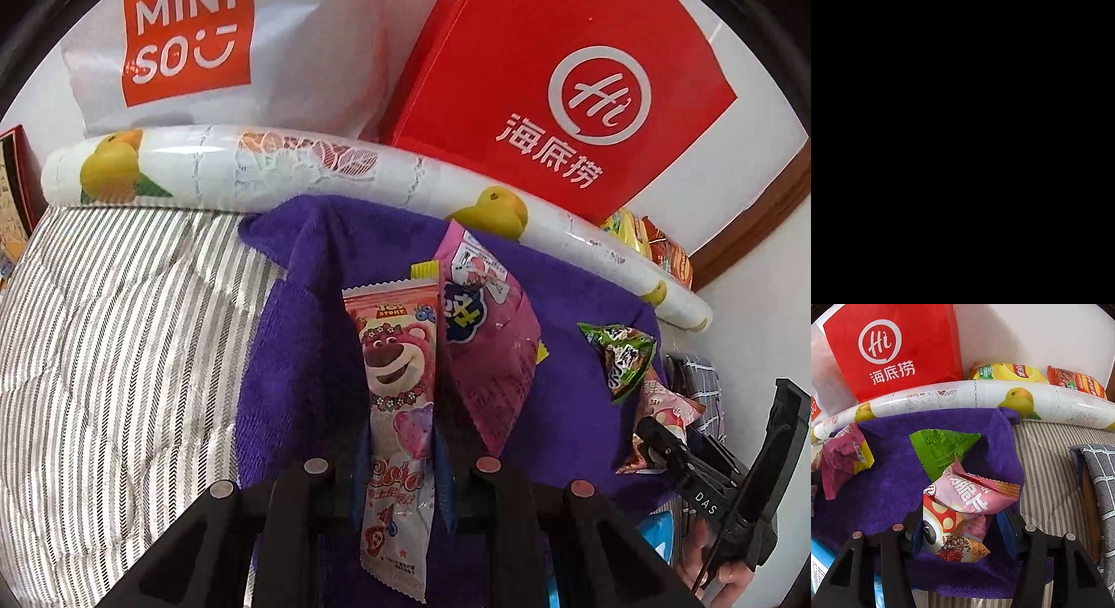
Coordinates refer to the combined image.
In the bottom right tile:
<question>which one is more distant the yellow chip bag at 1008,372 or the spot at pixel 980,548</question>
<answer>yellow chip bag at 1008,372</answer>
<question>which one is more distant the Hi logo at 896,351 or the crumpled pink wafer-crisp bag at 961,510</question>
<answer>Hi logo</answer>
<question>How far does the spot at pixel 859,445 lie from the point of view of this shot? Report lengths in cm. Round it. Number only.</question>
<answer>17</answer>
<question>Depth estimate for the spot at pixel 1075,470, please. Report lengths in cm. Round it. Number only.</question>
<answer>16</answer>
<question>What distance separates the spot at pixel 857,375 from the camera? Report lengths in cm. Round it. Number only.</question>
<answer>19</answer>
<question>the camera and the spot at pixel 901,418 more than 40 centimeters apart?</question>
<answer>No.</answer>
